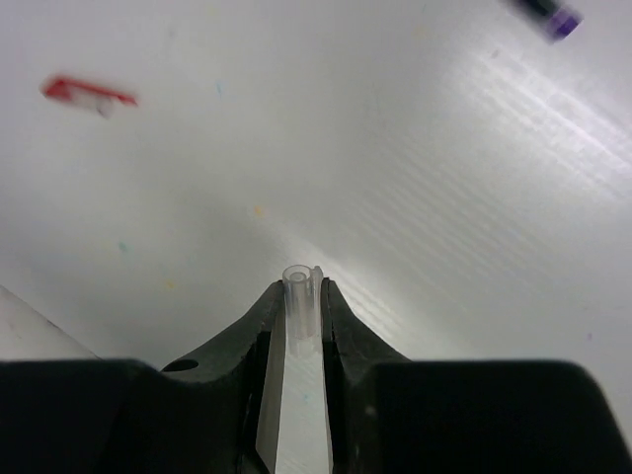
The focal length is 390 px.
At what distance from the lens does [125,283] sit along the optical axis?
0.737ft

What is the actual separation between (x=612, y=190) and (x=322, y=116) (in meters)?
0.143

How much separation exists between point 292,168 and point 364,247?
0.055 meters

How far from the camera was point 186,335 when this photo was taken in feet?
0.747

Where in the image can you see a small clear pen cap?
(301,290)

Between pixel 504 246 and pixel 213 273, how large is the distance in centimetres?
15.3

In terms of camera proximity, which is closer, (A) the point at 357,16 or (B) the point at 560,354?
(A) the point at 357,16

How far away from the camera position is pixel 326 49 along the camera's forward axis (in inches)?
7.22

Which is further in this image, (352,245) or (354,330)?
(352,245)

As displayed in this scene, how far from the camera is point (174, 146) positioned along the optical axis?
0.203m

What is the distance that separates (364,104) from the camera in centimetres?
18.7

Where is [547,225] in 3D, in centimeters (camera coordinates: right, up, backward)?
(11.3, 0.7, -19.0)

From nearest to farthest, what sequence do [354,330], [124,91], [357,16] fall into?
[354,330] < [357,16] < [124,91]

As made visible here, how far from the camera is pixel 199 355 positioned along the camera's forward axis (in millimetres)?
82

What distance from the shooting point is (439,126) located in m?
0.186

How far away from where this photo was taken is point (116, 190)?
212 mm

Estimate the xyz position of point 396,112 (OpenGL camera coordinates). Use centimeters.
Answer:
(3.8, 6.1, -18.6)
